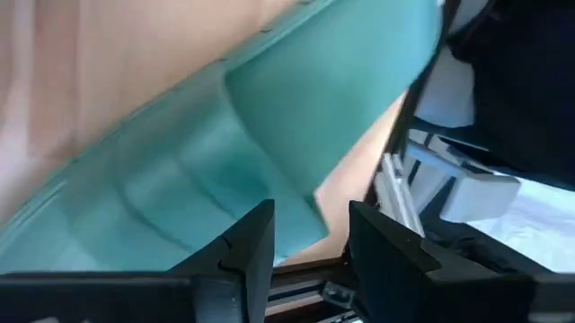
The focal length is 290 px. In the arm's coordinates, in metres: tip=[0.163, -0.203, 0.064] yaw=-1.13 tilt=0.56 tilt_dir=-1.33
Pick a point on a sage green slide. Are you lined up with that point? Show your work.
Sage green slide: at (238, 140)
Spot straight below the gripper: (284, 187)
Offset right in the image ≈ -0.016 m
Offset up in the image ≈ 0.022 m
Image right, in the arm's axes = (cos(yaw), sin(yaw)) = (cos(-1.13), sin(-1.13)) = (0.427, -0.904)
Image up, in the arm's axes = (-sin(yaw), cos(yaw)) = (0.904, 0.427)
Move = offset right * image right + offset up * image up = -0.016 * (0.427, -0.904) + 0.022 * (0.904, 0.427) = (0.013, 0.024) m
Goal = tip + move = (0.163, -0.203) + (0.013, 0.024) = (0.176, -0.179) m
Distance to move = sqrt(0.013^2 + 0.024^2) = 0.027 m
Lined up (within 0.02 m)? 0.027 >= 0.02, so no
